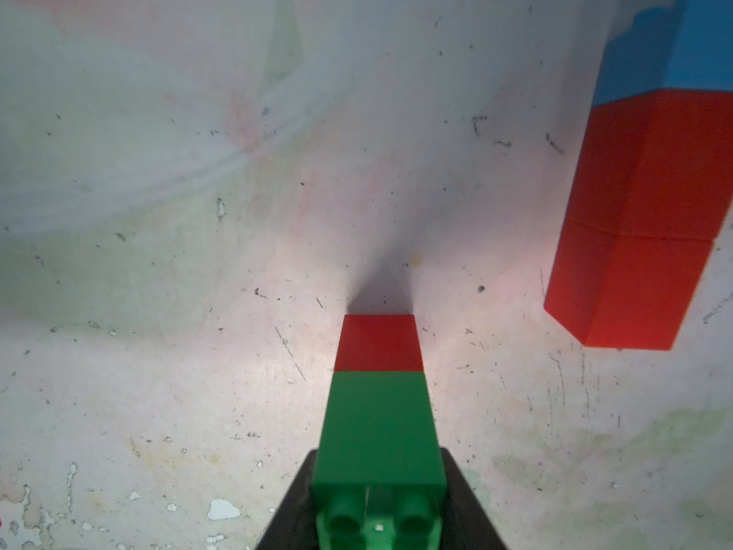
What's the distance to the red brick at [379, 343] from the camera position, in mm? 121
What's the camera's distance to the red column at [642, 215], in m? 0.101
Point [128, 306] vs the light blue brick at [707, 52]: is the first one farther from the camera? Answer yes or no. Yes
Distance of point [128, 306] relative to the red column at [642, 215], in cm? 21.5
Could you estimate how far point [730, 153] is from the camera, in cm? 9.4
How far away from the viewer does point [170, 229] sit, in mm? 139
